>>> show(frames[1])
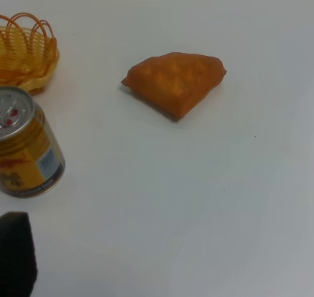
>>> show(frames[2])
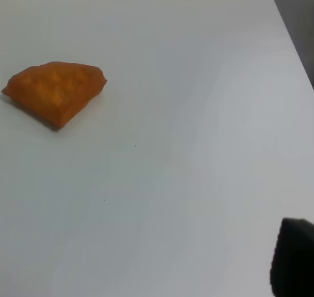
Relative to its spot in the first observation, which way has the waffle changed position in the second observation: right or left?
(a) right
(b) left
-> (b)
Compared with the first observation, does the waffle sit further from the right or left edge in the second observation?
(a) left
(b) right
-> (b)
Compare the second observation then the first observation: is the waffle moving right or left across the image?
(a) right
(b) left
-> (a)
